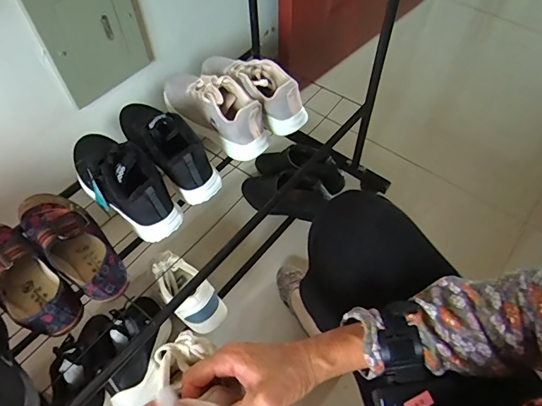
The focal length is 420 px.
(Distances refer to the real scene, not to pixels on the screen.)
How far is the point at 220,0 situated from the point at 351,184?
50.7 centimetres

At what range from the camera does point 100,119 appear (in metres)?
0.85

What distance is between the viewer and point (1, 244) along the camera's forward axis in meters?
0.61

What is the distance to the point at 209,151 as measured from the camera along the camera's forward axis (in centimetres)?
79.1

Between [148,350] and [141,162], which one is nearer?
[141,162]

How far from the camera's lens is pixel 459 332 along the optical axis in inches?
13.81

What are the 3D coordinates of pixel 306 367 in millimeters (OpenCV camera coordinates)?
(31, 142, 359)

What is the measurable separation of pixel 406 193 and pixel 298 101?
60.6 cm

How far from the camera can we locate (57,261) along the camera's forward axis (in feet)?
2.08

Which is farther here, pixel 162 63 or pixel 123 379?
pixel 162 63

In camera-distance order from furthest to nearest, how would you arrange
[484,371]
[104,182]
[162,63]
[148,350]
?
1. [162,63]
2. [148,350]
3. [104,182]
4. [484,371]

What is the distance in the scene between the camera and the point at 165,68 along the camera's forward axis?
3.024 feet

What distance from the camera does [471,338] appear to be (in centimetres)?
34.8

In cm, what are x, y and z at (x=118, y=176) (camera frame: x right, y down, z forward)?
(-22.9, -4.0, 62.4)

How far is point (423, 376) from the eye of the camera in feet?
1.21

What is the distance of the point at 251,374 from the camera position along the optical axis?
34.9 centimetres

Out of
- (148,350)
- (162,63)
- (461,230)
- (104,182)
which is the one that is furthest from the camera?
(461,230)

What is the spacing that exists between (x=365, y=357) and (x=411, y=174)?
88.5 cm

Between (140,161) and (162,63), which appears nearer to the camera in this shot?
(140,161)

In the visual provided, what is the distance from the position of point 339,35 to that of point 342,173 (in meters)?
0.49

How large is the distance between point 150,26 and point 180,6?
0.246ft

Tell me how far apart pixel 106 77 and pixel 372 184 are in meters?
0.64

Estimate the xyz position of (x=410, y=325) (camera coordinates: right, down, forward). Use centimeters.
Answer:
(12.2, 10.8, 36.4)
